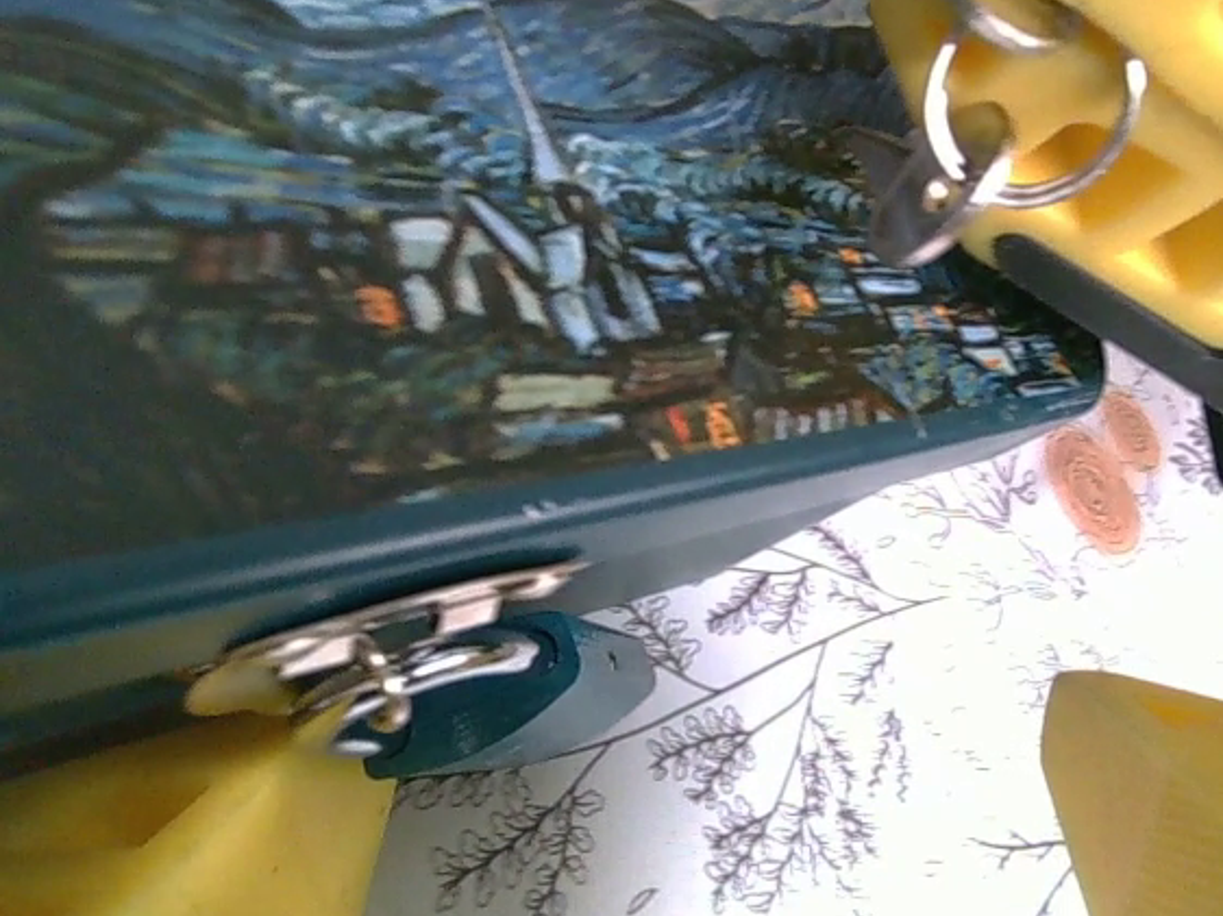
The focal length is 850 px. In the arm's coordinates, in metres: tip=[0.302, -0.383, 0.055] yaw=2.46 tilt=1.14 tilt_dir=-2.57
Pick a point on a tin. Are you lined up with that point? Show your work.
Tin: at (545, 207)
Where the gripper would land if lowered straight down: (571, 768)
Offset right in the image ≈ -0.042 m
Offset up in the image ≈ 0.020 m
Image right, in the arm's axes = (cos(yaw), sin(yaw)) = (cos(2.46), sin(2.46)) = (-0.777, 0.630)
Image up, in the arm's axes = (-sin(yaw), cos(yaw)) = (-0.630, -0.777)
Move = offset right × image right + offset up × image up = -0.042 × (-0.777, 0.630) + 0.020 × (-0.630, -0.777) = (0.020, -0.042) m
New position = tip + move = (0.302, -0.383) + (0.020, -0.042) = (0.322, -0.425) m
Distance to move = √(0.020² + (-0.042)²) = 0.047 m
Lined up (within 0.02 m)? 0.047 ≥ 0.02, so no
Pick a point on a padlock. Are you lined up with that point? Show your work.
Padlock: at (514, 688)
Where the gripper would land if lowered straight down: (571, 768)
Offset right in the image ≈ -0.020 m
Offset up in the image ≈ 0.001 m
Image right, in the arm's axes = (cos(yaw), sin(yaw)) = (cos(2.46), sin(2.46)) = (-0.777, 0.630)
Image up, in the arm's axes = (-sin(yaw), cos(yaw)) = (-0.630, -0.777)
Move = offset right × image right + offset up × image up = -0.020 × (-0.777, 0.630) + 0.001 × (-0.630, -0.777) = (0.015, -0.013) m
New position = tip + move = (0.302, -0.383) + (0.015, -0.013) = (0.317, -0.396) m
Distance to move = √(0.015² + (-0.013)²) = 0.01985 m
Lined up (within 0.02 m)? 0.01985 < 0.02, so yes
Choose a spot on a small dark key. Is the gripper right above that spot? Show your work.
Small dark key: at (919, 207)
Where the gripper would land if lowered straight down: (571, 768)
Offset right in the image ≈ -0.013 m (as if seen from straight overhead; perspective puts the point's pixel right of the landing spot)
Offset up in the image ≈ 0.029 m
Image right, in the arm's axes = (cos(yaw), sin(yaw)) = (cos(2.46), sin(2.46)) = (-0.777, 0.630)
Image up, in the arm's axes = (-sin(yaw), cos(yaw)) = (-0.630, -0.777)
Move = offset right × image right + offset up × image up = -0.013 × (-0.777, 0.630) + 0.029 × (-0.630, -0.777) = (-0.008, -0.031) m
New position = tip + move = (0.302, -0.383) + (-0.008, -0.031) = (0.294, -0.414) m
Distance to move = √((-0.008)² + (-0.031)²) = 0.032 m
Lined up (within 0.02 m)? 0.032 ≥ 0.02, so no
